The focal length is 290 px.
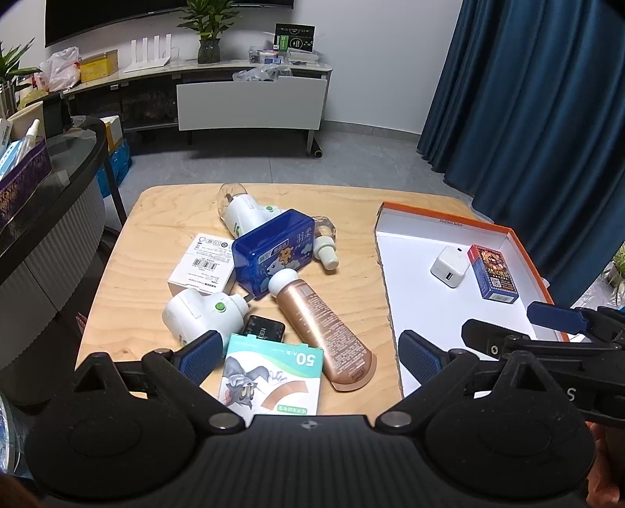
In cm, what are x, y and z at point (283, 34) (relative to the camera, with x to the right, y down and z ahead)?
(-13.5, -114.7, 110.2)

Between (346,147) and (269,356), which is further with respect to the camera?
(346,147)

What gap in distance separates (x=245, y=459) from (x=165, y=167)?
1.38 metres

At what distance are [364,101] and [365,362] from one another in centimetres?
168.2

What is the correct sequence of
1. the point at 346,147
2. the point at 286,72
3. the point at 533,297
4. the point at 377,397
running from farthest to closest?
the point at 346,147 → the point at 286,72 → the point at 533,297 → the point at 377,397

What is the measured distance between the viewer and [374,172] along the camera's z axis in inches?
53.62

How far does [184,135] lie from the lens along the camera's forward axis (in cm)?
138.2

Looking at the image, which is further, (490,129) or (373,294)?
(490,129)

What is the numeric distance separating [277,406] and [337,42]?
1674 mm

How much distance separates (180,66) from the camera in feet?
3.25

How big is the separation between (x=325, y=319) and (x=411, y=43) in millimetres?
1716

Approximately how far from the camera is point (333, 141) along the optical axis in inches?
60.94

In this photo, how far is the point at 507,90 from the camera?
939mm

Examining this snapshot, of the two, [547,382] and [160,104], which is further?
[160,104]

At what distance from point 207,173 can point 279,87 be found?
1.549ft

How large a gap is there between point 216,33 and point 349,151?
933 millimetres

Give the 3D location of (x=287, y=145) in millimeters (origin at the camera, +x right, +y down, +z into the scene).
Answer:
(-121, -623, 1412)

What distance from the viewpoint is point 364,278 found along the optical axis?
338 mm

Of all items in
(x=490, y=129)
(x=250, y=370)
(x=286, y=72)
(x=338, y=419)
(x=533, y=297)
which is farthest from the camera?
(x=490, y=129)

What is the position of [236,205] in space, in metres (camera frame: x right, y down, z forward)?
(-0.085, -0.070, 0.320)

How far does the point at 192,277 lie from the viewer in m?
0.27

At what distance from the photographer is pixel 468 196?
1.37 meters

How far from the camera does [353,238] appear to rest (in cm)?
38.4
